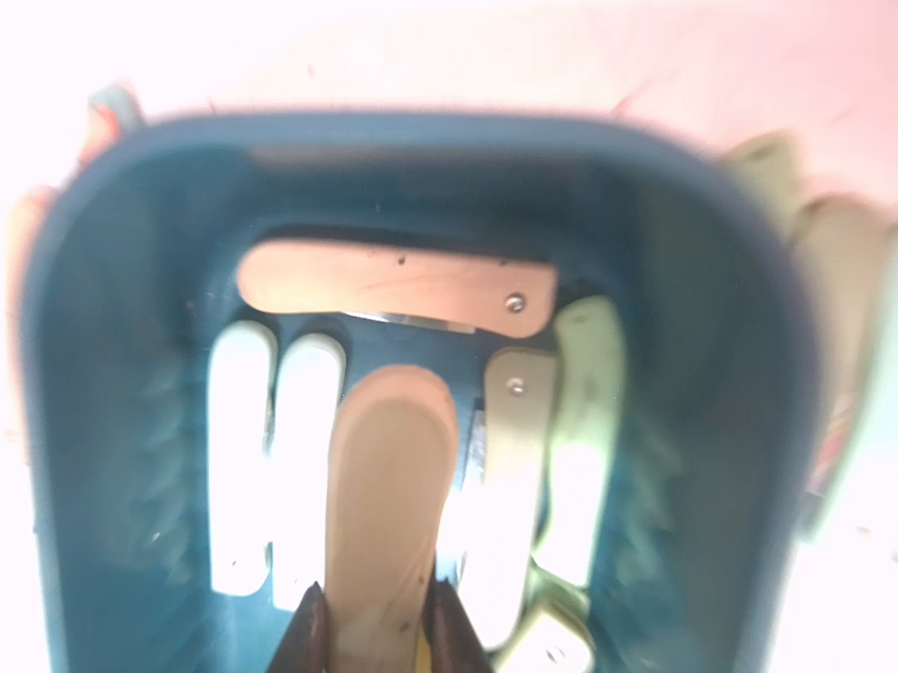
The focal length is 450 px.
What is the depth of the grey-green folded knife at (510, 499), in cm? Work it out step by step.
Real size ~ 2.0 cm
Opposite edges: (477, 495), (540, 503)
Size in the image = sqrt((540 - 477)**2 + (503 - 495)**2) = 64 px
Depth = focal length * real size / size in the image = 450 * 2.0 / 64 = 14.1 cm
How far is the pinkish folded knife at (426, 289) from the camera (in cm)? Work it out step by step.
Real size ~ 10.4 cm
Opposite edges: (238, 270), (554, 302)
Size in the image = sqrt((554 - 238)**2 + (302 - 270)**2) = 318 px
Depth = focal length * real size / size in the image = 450 * 10.4 / 318 = 14.7 cm
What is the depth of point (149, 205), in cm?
12.3
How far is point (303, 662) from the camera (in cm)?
7.2
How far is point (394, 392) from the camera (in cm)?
7.6
